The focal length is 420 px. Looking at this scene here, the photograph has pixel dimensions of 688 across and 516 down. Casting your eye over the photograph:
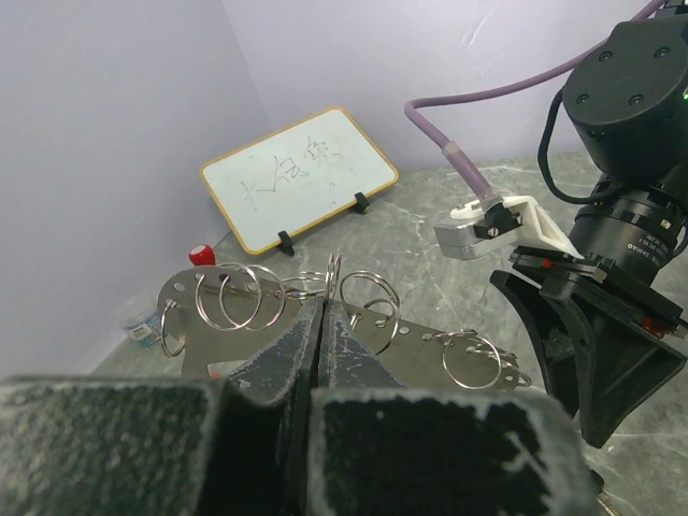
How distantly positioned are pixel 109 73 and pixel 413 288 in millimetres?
548

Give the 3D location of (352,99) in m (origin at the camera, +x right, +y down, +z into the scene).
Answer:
(0.018, -0.323, 0.841)

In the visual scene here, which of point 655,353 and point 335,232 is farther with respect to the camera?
point 335,232

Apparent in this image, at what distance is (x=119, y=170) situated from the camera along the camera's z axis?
642mm

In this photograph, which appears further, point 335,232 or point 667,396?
point 335,232

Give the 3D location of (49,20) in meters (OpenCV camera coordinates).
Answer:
(-0.387, -0.317, 0.551)

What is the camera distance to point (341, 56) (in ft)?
2.616

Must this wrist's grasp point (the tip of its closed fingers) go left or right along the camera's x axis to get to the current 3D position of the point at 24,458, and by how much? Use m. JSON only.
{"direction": "left", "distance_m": 0.025}

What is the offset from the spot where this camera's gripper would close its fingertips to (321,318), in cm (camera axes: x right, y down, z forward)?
(-0.7, -0.2, -2.8)

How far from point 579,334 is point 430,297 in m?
0.253

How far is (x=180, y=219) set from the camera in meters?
0.744

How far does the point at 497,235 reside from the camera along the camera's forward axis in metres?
0.245

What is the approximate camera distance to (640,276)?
255 mm

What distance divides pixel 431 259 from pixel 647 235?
31.3cm

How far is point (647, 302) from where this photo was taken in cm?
24.7

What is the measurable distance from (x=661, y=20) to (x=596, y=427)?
236 mm

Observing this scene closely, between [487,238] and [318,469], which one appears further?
[487,238]

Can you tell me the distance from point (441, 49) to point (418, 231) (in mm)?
342

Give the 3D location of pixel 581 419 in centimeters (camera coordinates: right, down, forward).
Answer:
(15.7, 10.5, 27.4)

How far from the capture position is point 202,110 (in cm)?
78.3

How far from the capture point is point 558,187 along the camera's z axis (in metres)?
0.610

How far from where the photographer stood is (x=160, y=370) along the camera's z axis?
1.778ft

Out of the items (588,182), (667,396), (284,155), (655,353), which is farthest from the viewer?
(284,155)

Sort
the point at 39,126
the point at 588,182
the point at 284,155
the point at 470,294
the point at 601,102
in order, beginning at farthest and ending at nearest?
1. the point at 284,155
2. the point at 588,182
3. the point at 39,126
4. the point at 470,294
5. the point at 601,102

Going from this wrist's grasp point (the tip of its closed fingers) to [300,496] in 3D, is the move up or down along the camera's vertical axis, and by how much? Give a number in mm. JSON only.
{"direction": "down", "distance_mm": 20}

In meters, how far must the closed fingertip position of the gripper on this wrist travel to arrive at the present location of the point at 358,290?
0.406

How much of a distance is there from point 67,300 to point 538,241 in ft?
1.968
